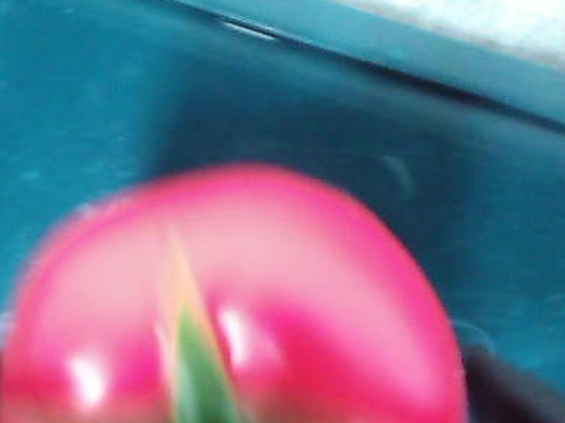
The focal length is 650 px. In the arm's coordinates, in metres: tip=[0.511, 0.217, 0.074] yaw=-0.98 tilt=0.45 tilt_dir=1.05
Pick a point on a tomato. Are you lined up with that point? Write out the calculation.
Tomato: at (230, 385)
Spot straight below the gripper: (236, 367)
Offset right in the image: about 0.007 m
Offset up in the image: about 0.006 m (measured in the arm's xy plane; from this camera angle, the point appears below the landing spot)
Image right, in the arm's axes = (cos(yaw), sin(yaw)) = (cos(-0.98), sin(-0.98)) = (0.557, -0.830)
Image up, in the arm's axes = (-sin(yaw), cos(yaw)) = (0.830, 0.557)
Move = offset right * image right + offset up * image up = 0.007 * (0.557, -0.830) + 0.006 * (0.830, 0.557) = (0.009, -0.002) m
Goal = tip + move = (0.511, 0.217) + (0.009, -0.002) = (0.520, 0.215) m
Distance to move = sqrt(0.009^2 + (-0.002)^2) = 0.009 m
Lined up (within 0.02 m)? 0.009 < 0.02, so yes
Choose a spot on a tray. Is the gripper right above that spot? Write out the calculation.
Tray: at (5, 63)
Spot straight below the gripper: (236, 367)
Offset right in the image: about -0.059 m
Offset up in the image: about 0.064 m
Image right, in the arm's axes = (cos(yaw), sin(yaw)) = (cos(-0.98), sin(-0.98)) = (0.557, -0.830)
Image up, in the arm's axes = (-sin(yaw), cos(yaw)) = (0.830, 0.557)
Move = offset right * image right + offset up * image up = -0.059 * (0.557, -0.830) + 0.064 * (0.830, 0.557) = (0.020, 0.085) m
Goal = tip + move = (0.511, 0.217) + (0.020, 0.085) = (0.531, 0.302) m
Distance to move = sqrt(0.020^2 + 0.085^2) = 0.087 m
Lined up (within 0.02 m)? 0.087 >= 0.02, so no
